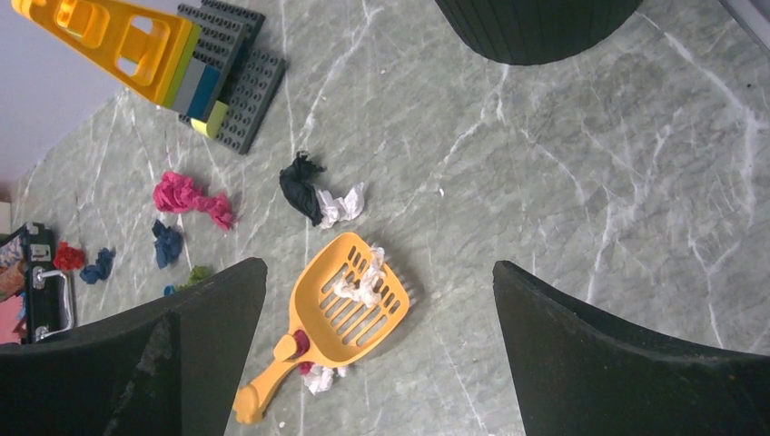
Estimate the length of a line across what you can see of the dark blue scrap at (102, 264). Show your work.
Real size ≈ 5.5 cm
Edges: (86, 283), (113, 253)
Size in the image = √((113 − 86)² + (283 − 253)²) = 40 px
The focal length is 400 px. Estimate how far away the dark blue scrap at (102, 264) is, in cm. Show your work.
Depth = focal length × real size / size in the image = 400 × 5.5 / 40 = 55.0 cm
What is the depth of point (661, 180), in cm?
29.9
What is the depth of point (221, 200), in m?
0.465
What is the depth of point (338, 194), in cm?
42.4
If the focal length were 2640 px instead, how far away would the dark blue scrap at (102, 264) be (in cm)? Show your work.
Depth = focal length × real size / size in the image = 2640 × 5.5 / 40 = 363.0 cm
